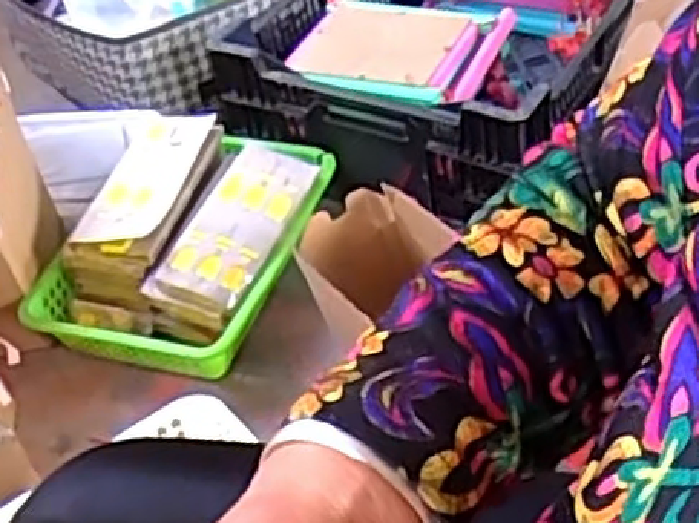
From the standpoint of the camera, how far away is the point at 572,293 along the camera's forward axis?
0.344 m

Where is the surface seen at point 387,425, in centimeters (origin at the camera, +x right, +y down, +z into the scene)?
(1.1, 4.8, 29.4)

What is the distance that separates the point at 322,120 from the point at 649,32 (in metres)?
0.377

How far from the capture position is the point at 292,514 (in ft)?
0.908

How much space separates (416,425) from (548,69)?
1.151 metres

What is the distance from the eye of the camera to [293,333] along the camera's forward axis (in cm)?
115.5

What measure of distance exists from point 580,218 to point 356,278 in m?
0.642

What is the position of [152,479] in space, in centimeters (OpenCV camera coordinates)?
(-8.9, 10.0, 47.7)

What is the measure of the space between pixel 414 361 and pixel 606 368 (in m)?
0.079

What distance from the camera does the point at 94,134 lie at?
52.48 inches

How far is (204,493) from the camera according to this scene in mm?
473

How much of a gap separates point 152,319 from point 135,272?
0.061m

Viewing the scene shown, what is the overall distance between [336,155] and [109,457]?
760 millimetres

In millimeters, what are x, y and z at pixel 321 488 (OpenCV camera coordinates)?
(-8, 63, 285)

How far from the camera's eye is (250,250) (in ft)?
3.545

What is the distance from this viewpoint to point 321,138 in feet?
3.946

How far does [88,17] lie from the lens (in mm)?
1492

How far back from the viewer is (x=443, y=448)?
0.295 meters
